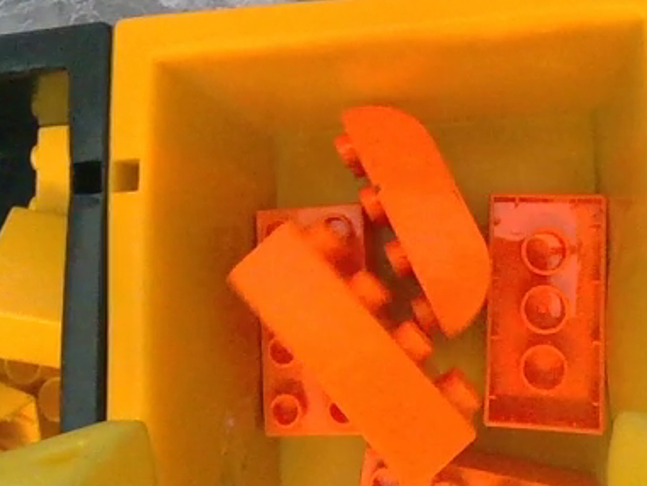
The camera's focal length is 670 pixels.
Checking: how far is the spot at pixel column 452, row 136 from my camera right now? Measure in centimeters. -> 19.5 cm
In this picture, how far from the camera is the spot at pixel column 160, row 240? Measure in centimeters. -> 14.4 cm
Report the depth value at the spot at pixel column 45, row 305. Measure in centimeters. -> 17.3 cm
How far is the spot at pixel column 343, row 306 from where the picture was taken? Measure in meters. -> 0.163 m
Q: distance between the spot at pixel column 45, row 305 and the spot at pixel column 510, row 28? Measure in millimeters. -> 130 mm
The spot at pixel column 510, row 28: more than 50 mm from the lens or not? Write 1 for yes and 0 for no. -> 1
